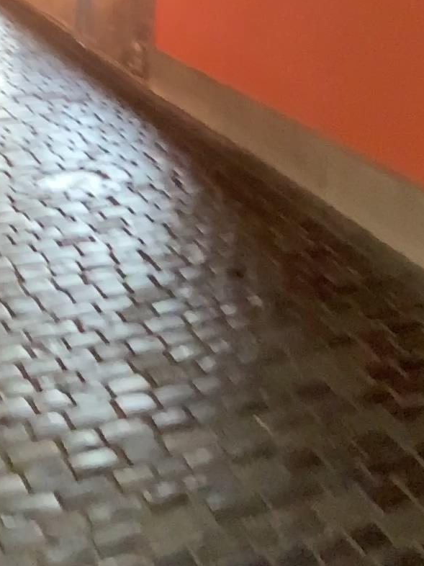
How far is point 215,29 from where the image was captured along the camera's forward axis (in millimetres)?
4716

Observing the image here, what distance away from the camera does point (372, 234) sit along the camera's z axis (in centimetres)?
373

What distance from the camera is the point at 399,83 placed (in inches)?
138

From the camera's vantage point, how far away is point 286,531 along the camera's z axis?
237 centimetres

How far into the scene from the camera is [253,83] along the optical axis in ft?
14.7

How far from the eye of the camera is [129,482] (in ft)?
8.25

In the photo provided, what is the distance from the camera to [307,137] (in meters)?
4.11

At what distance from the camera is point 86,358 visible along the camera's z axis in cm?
300

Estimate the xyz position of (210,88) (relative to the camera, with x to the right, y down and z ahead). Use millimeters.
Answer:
(-7, -827, 4836)

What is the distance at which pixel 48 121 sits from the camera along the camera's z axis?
4.96 meters

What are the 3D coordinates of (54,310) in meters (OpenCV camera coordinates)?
(-0.44, 0.07, 3.26)
